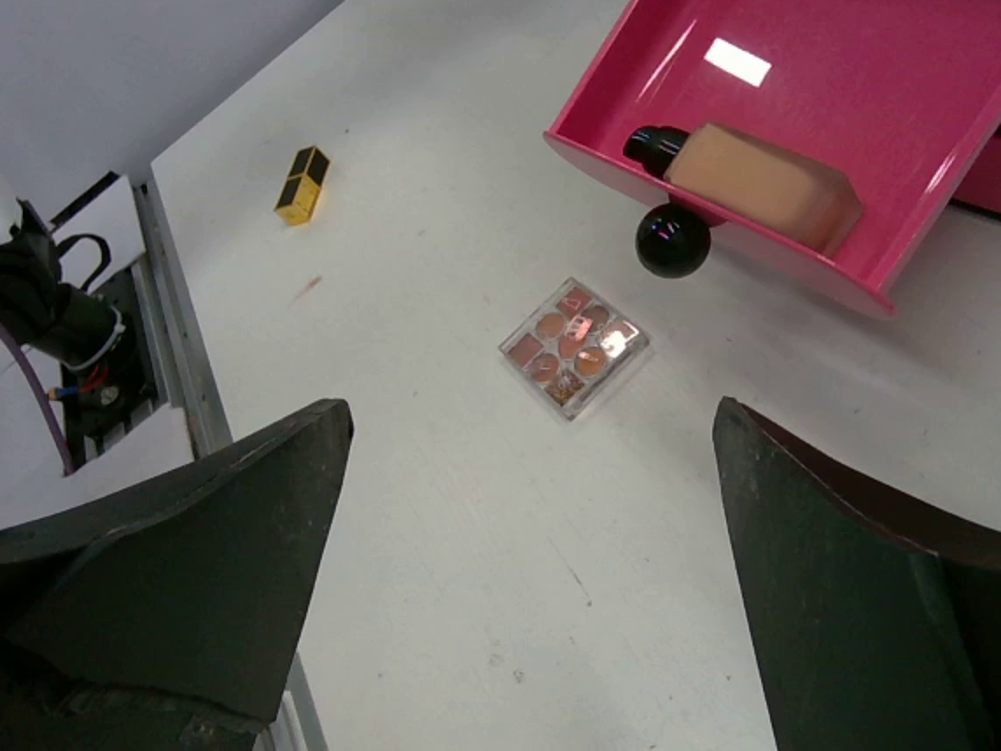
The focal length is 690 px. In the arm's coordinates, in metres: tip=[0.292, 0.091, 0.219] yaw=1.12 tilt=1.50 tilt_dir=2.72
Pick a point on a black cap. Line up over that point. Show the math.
Black cap: at (651, 146)
Where the gripper would land: (719, 623)
Gap right in the image ≈ 0.019 m (measured parallel to the ground, though from here the point appears left of the landing spot)
Gap up in the image ≈ 0.166 m
Image right, in the arm's axes = (cos(yaw), sin(yaw)) = (cos(1.12), sin(1.12)) = (0.436, 0.900)
Image up, in the arm's axes = (-sin(yaw), cos(yaw)) = (-0.900, 0.436)
Move = gap right × image right + gap up × image up = 0.019 × (0.436, 0.900) + 0.166 × (-0.900, 0.436) = (-0.141, 0.089) m
New position = tip + move = (0.292, 0.091) + (-0.141, 0.089) = (0.151, 0.180) m
Length of the move = √((-0.141)² + 0.089²) = 0.167 m
Lined up already (within 0.02 m)? 0.167 ≥ 0.02, so no
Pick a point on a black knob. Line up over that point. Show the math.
Black knob: at (674, 238)
Where the gripper would land: (719, 623)
Gap right in the image ≈ 0.022 m (measured parallel to the ground, though from here the point appears left of the landing spot)
Gap up in the image ≈ 0.118 m
Image right, in the arm's axes = (cos(yaw), sin(yaw)) = (cos(1.12), sin(1.12)) = (0.436, 0.900)
Image up, in the arm's axes = (-sin(yaw), cos(yaw)) = (-0.900, 0.436)
Move = gap right × image right + gap up × image up = 0.022 × (0.436, 0.900) + 0.118 × (-0.900, 0.436) = (-0.097, 0.071) m
New position = tip + move = (0.292, 0.091) + (-0.097, 0.071) = (0.195, 0.162) m
Length of the move = √((-0.097)² + 0.071²) = 0.120 m
Lined up already (within 0.02 m)? 0.120 ≥ 0.02, so no
